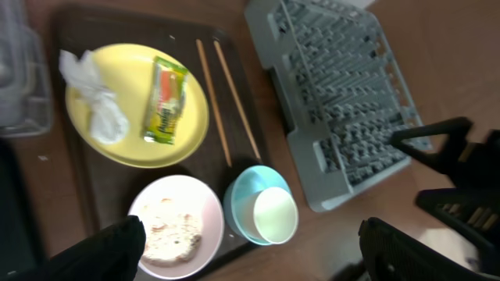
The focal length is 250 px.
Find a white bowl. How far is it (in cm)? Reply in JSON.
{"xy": [181, 188], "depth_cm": 34.2}
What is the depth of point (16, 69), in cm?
28.9
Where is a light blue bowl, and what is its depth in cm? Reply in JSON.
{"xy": [259, 178], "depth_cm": 43.2}
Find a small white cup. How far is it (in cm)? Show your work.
Location: (269, 211)
Opposite edges: (268, 188), (270, 242)
Apparent size = √((270 − 268)² + (242 − 188)²) = 54 px
Actual size ≈ 7.1 cm
Depth = focal length × actual size ÷ apparent size = 250 × 7.1 ÷ 54 = 32.9 cm
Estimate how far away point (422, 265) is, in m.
0.061
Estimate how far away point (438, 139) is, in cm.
28.7
